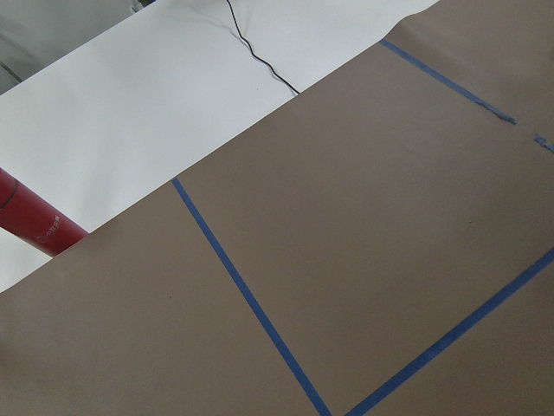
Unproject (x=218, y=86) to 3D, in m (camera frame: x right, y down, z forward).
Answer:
(-0.125, -0.264, 0.856)

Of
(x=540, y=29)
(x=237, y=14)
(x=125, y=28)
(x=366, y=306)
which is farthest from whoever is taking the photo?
(x=125, y=28)

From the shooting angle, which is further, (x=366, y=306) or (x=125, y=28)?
(x=125, y=28)

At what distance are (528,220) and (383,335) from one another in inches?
8.25

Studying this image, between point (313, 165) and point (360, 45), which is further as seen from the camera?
point (360, 45)

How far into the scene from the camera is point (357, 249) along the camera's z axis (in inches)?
18.91

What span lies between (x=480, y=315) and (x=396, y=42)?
43.9 cm

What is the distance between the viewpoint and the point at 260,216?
0.535 meters

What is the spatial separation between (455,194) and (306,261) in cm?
19.7

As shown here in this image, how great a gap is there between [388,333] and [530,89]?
1.258 feet

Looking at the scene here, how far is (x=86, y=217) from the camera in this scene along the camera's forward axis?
0.757 meters

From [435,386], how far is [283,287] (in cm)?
18.9

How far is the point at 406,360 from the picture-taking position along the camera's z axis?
0.408 meters

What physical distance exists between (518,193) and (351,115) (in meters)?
0.240

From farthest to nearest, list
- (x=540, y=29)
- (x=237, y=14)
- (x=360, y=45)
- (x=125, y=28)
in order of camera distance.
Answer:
(x=125, y=28)
(x=237, y=14)
(x=360, y=45)
(x=540, y=29)

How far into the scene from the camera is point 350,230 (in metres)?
0.495

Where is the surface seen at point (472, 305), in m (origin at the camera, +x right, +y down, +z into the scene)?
(0.203, 0.099, 0.420)

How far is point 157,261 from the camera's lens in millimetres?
535

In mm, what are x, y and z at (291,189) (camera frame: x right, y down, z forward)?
(19, -28, 546)

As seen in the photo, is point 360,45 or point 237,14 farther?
point 237,14

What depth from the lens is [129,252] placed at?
21.71 inches

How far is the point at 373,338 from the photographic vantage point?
42.6 cm

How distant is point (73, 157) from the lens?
85.1 centimetres
